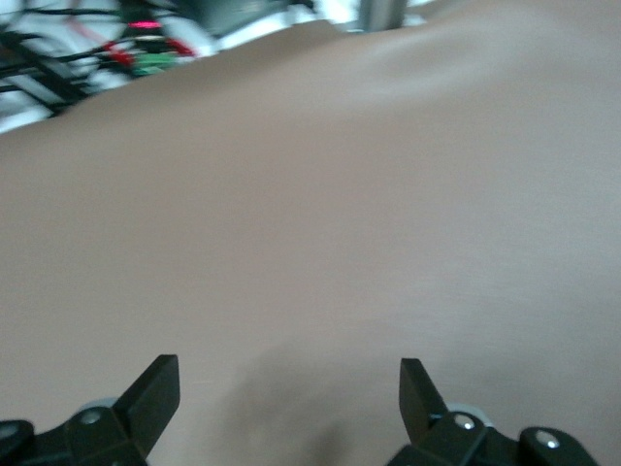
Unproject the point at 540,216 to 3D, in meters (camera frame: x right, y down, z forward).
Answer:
(0.156, -0.014, 0.256)

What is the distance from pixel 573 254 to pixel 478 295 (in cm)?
7.6

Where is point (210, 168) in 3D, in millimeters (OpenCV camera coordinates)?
(-73, -49, 267)

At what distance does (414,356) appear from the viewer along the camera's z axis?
0.677 ft

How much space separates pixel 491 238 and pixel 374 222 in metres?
0.077

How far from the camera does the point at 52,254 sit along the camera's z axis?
23.1 cm

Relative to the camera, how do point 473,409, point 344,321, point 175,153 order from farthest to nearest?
point 175,153
point 344,321
point 473,409

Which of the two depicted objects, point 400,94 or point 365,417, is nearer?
point 365,417

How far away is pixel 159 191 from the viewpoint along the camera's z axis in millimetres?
256

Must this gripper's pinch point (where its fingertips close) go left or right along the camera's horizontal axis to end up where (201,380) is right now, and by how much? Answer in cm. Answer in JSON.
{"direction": "left", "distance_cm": 4.9}

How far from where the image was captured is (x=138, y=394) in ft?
0.390

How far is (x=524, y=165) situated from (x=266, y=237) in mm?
197

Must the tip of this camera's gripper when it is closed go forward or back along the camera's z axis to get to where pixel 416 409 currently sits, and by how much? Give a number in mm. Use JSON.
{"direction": "back", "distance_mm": 40}

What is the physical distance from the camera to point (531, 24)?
366 millimetres

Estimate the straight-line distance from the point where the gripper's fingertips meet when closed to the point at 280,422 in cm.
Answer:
4.1

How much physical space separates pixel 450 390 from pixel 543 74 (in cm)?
29.2

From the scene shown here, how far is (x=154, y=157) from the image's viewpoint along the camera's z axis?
270 mm

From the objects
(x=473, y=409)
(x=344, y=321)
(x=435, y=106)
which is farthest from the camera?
(x=435, y=106)

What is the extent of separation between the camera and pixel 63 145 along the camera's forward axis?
0.900 ft

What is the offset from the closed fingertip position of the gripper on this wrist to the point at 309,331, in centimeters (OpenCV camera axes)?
(0.8, -0.9, 4.8)

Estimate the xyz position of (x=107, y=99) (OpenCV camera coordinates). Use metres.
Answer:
(-0.166, -0.111, 0.299)

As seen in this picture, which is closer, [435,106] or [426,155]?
[426,155]

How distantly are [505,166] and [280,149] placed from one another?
0.166 meters

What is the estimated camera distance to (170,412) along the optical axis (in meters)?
0.143

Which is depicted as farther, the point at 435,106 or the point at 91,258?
the point at 435,106

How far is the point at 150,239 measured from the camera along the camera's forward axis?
9.38 inches

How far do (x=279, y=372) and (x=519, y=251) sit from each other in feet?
0.552
